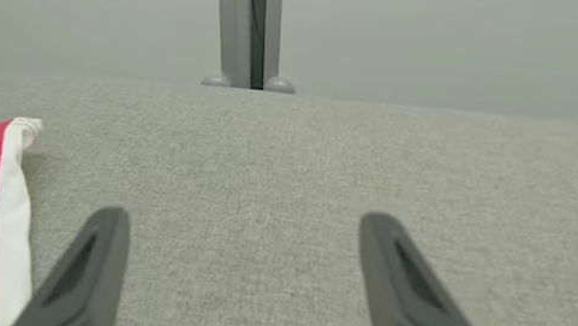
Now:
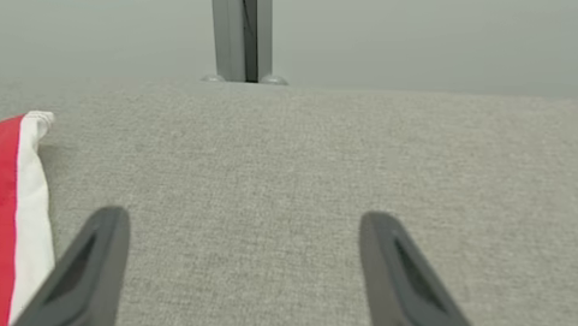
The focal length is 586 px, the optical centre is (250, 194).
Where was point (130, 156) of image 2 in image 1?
[123, 172]
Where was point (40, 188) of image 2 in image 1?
[21, 206]
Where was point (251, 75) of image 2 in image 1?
[257, 78]
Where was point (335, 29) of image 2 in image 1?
[346, 33]
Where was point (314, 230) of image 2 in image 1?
[322, 269]
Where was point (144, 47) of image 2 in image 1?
[146, 43]
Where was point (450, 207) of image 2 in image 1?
[472, 248]
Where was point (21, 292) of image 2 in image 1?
out of view
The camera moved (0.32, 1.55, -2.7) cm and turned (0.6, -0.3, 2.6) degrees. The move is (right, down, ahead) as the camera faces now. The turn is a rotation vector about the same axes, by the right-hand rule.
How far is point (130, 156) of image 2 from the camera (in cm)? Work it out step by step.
Same point in image 1: (123, 172)
Lens distortion: small
Corrected for the turn = (123, 172) rotated by (-0.6, 0.3, -2.6) degrees = (126, 184)
Shift in y = 184 - 156 = 28 px
Pixels from centre = 184 - 194 = -10 px
Depth = (focal length * move down - pixels from centre * move ahead) / shift = (586 * 1.55 - (-10) * (-2.7)) / 28 = (908.3 - 27) / 28 = 881.3 / 28 = 31.5 cm
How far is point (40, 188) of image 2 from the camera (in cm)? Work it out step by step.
Same point in image 1: (21, 206)
Lens distortion: small
Corrected for the turn = (21, 206) rotated by (-0.6, 0.3, -2.6) degrees = (25, 222)
Shift in y = 222 - 188 = 34 px
Pixels from centre = 222 - 194 = 28 px
Depth = (focal length * move down - pixels from centre * move ahead) / shift = (586 * 1.55 - 28 * (-2.7)) / 34 = (908.3 - (-75.6)) / 34 = 983.9 / 34 = 28.9 cm
